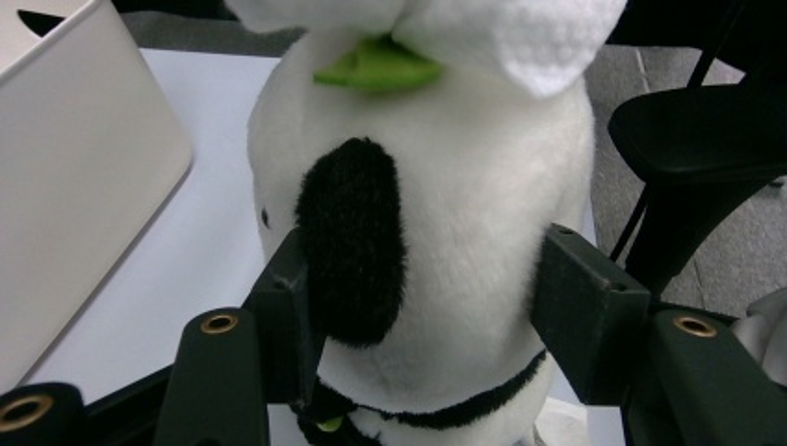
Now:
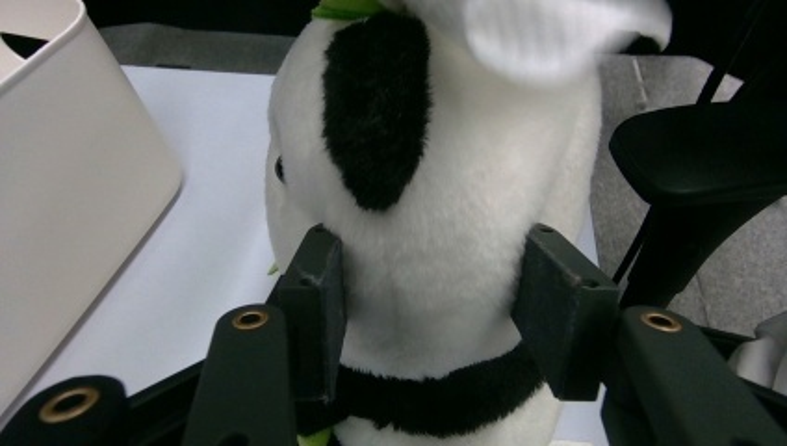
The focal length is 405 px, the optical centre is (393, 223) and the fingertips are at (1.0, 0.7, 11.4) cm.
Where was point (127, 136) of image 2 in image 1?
[141, 117]
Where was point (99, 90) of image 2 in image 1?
[115, 70]
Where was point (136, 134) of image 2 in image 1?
[150, 115]
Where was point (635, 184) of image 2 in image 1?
[633, 164]
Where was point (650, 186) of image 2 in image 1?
[647, 166]
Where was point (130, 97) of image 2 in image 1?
[147, 80]
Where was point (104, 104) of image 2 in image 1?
[120, 85]
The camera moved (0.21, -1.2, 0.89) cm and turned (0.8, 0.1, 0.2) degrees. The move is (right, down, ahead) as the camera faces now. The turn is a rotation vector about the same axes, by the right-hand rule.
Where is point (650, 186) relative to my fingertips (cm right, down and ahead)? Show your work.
Match in image 1: (647, 166)
Lens distortion: small
With the camera's turn undone = (647, 166) rotated by (-0.8, -0.1, -0.2) degrees = (645, 171)
Shift in y = 171 − 186 = -15 px
Pixels from centre = 171 − 223 = -52 px
Depth = (focal length × move down − pixels from centre × move ahead) ÷ shift = (405 × (-1.2) − (-52) × 0.89) ÷ (-15) = (-486 − (-46.28)) ÷ (-15) = -439.72 ÷ (-15) = 29.3 cm
Right of the camera ≈ 18.8 cm
Down from the camera ≈ -2.7 cm
Offset = (right, down, depth) − fingertips = (18.8, -2.7, 29.3) − (1.0, 0.7, 11.4) = (17.8, -3.4, 17.9) cm
Between the fingers? no
